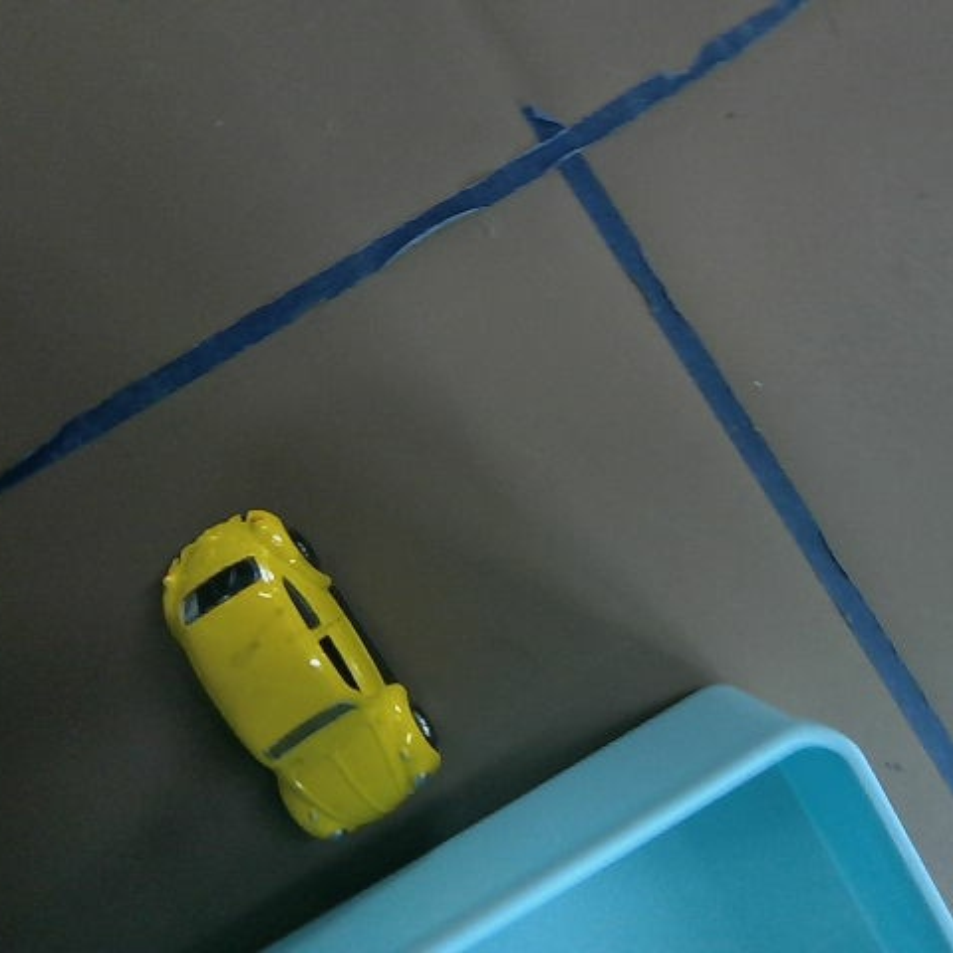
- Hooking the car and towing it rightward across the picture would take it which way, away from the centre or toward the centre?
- Toward the centre
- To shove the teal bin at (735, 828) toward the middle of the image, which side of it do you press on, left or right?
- Right
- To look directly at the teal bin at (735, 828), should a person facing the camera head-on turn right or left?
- Left
